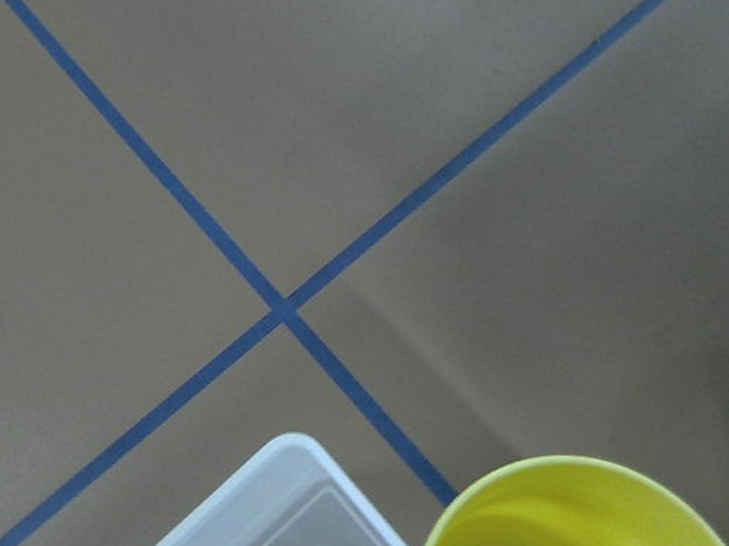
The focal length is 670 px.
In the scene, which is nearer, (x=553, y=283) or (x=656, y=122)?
(x=553, y=283)

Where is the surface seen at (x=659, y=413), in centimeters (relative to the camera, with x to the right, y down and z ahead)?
(15.6, 7.5, 35.5)

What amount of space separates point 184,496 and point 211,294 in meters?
0.115

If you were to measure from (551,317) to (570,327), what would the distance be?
0.037ft

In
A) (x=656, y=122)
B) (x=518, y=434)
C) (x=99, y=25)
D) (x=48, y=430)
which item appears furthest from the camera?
(x=99, y=25)

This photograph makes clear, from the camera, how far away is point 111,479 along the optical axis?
0.369 m

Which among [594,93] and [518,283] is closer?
[518,283]

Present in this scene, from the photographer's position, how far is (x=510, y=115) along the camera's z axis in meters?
0.421

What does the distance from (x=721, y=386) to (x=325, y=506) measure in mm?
220

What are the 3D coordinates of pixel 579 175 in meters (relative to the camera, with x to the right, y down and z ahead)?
(0.130, -0.059, 0.403)

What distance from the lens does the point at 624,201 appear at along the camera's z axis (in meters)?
0.396

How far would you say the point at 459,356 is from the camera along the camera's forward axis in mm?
375

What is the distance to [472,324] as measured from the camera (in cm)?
38.0

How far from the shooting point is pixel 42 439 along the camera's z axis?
1.246 feet

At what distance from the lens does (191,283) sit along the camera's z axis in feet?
1.323

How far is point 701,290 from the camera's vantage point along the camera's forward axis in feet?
1.230

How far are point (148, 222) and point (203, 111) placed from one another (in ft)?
0.279

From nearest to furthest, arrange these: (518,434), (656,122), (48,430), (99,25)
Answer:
(518,434) < (48,430) < (656,122) < (99,25)

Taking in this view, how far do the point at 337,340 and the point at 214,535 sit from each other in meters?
0.126

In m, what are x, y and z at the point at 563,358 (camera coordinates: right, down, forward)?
(0.110, 0.048, 0.369)

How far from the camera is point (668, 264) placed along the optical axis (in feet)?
1.250

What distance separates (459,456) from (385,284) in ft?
0.345

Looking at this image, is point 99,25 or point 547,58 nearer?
point 547,58
